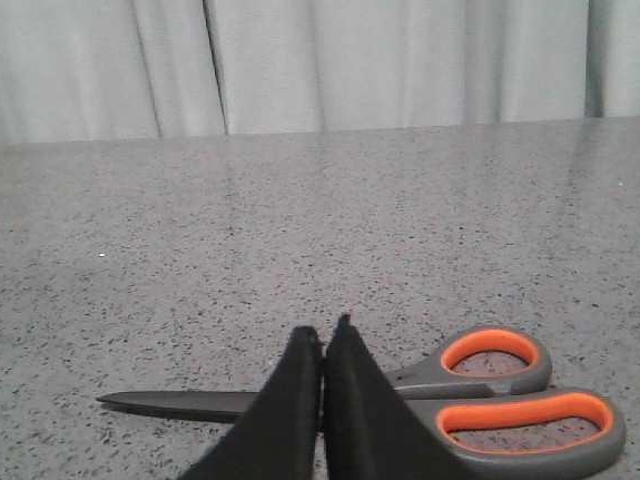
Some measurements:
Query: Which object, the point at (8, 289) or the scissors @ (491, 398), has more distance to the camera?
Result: Comparing the point at (8, 289) with the scissors @ (491, 398), the object at greater depth is the point at (8, 289).
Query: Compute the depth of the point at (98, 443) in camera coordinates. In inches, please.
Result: In camera coordinates, the point at (98, 443) has a depth of 8.4 in.
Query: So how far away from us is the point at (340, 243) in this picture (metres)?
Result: The range from the camera to the point at (340, 243) is 0.355 m.
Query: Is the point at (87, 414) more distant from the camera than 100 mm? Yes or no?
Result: Yes.
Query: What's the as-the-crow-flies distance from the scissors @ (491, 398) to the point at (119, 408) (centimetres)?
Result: The vector from the scissors @ (491, 398) to the point at (119, 408) has a length of 14.8 cm.
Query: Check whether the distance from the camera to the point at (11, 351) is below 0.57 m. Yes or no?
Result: Yes.
